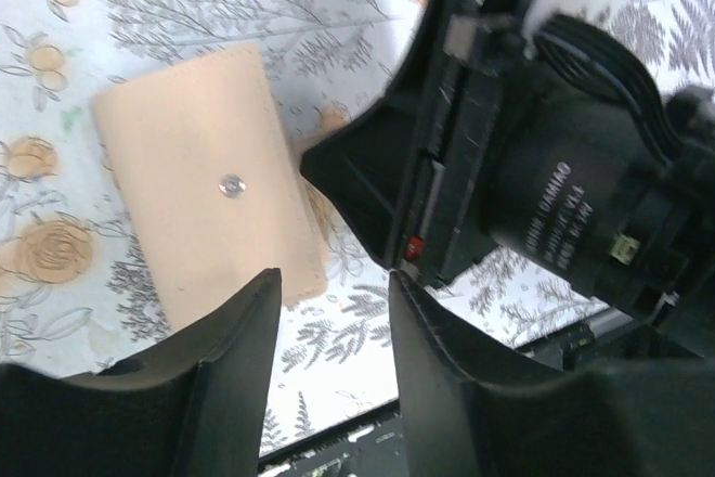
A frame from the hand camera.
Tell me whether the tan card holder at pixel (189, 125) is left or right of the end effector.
left
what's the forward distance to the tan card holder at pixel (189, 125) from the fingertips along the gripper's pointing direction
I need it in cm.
7.8 cm
